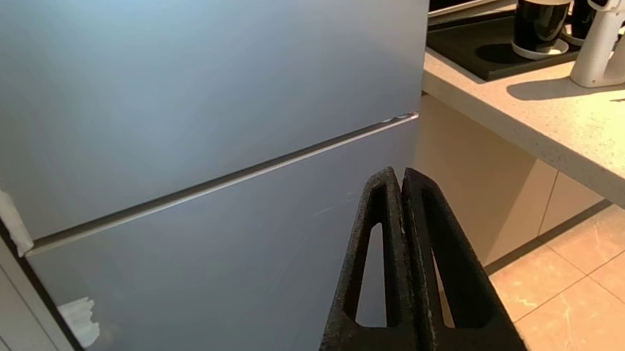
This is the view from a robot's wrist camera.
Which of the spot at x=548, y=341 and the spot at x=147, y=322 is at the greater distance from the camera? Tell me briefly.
The spot at x=548, y=341.

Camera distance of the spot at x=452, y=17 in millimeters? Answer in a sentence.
It's 1015 millimeters away.

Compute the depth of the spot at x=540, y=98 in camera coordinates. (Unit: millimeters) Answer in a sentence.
I'd say 718 millimeters.

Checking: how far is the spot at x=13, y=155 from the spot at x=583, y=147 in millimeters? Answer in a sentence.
They're about 677 millimeters apart.

